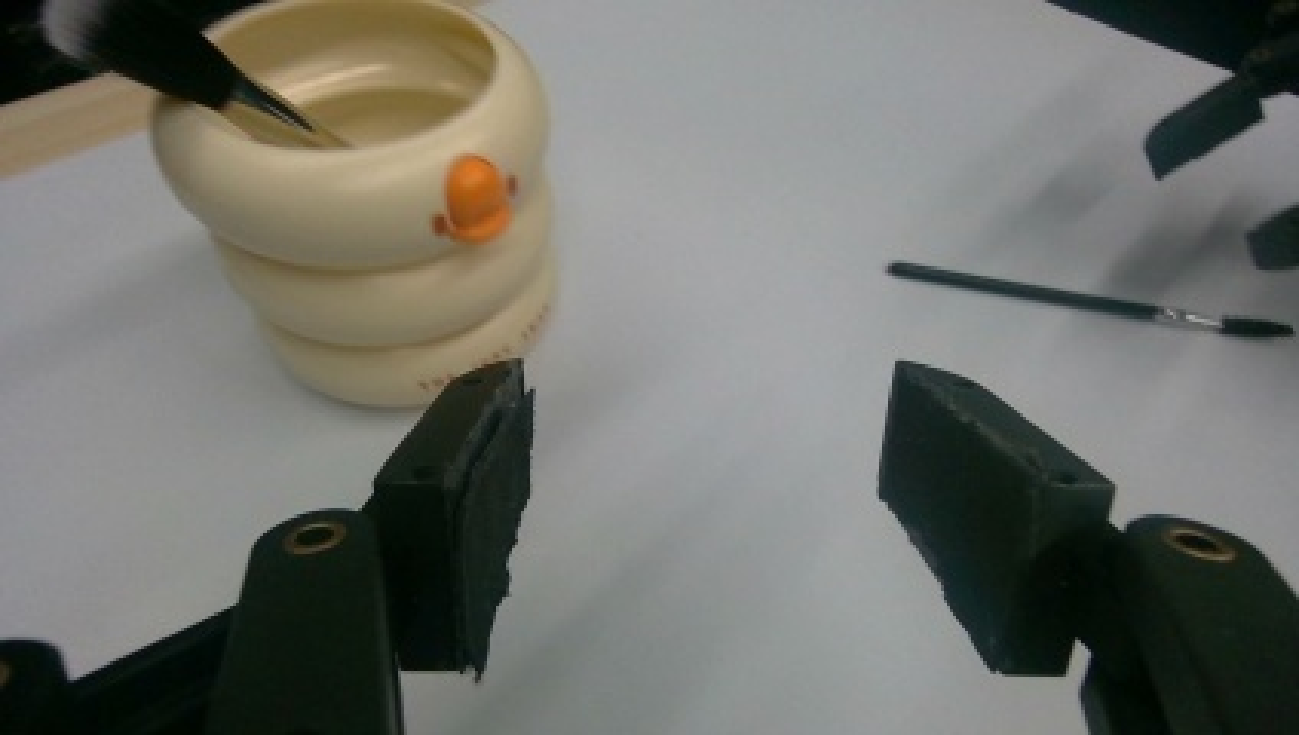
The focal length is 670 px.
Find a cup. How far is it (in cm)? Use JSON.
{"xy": [381, 237], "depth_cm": 16.1}
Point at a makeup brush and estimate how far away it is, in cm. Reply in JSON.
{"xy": [124, 38], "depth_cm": 14.0}
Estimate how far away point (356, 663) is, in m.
0.052
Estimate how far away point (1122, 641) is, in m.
0.064
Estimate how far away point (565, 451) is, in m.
0.226
